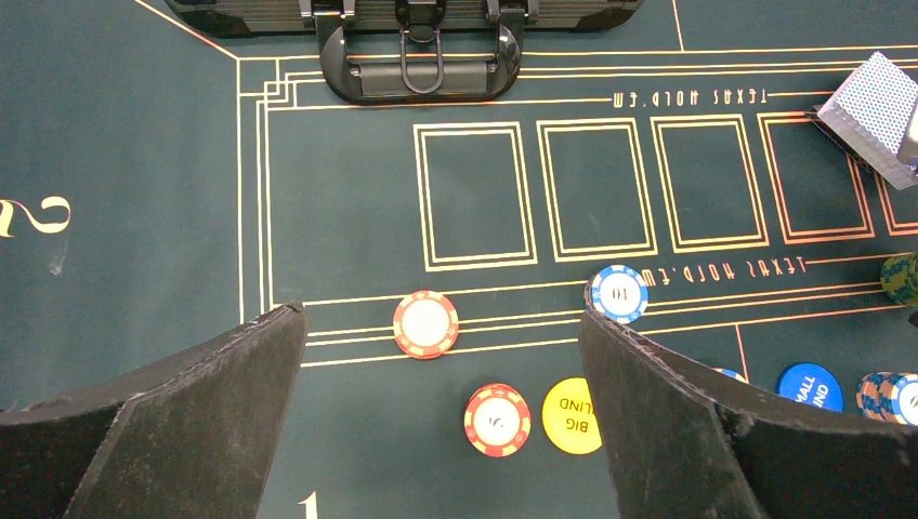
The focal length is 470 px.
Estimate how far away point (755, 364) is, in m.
0.334
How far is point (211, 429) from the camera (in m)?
0.095
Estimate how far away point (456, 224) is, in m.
0.329
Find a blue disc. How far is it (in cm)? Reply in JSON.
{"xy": [808, 384], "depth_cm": 33.1}
